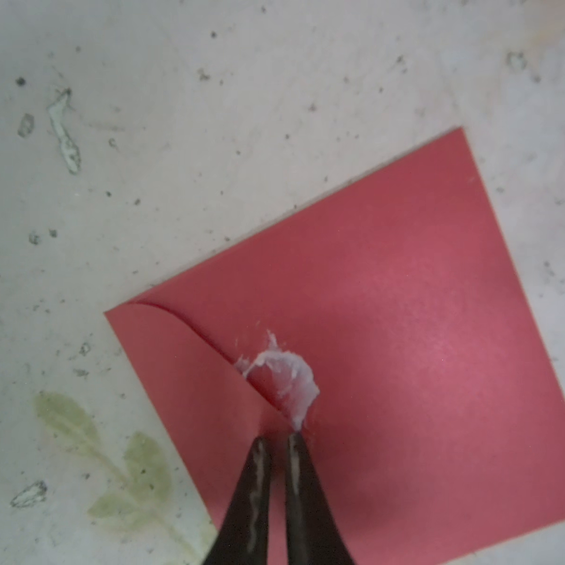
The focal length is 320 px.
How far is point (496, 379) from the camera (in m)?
0.090
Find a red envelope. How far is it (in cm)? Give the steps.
Pixel: (379, 281)
Edges: (180, 452), (532, 317)
Size in the image = √((532 − 180)² + (452 − 317)²) = 377 px
Actual size ≈ 11.0 cm
Distance = focal length × actual size ÷ size in the image = 320 × 11.0 ÷ 377 = 9.3 cm
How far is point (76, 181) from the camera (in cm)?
9.4
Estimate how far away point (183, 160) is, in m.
0.091
